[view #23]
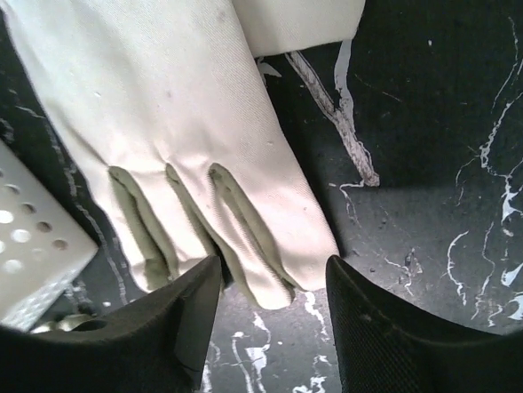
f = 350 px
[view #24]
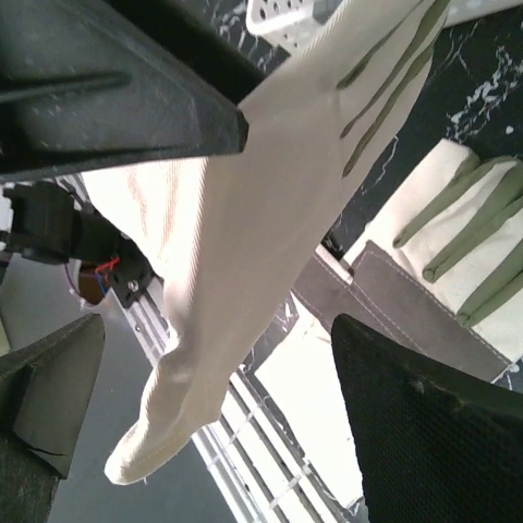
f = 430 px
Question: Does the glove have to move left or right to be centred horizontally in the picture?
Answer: left

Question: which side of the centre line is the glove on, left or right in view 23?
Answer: left

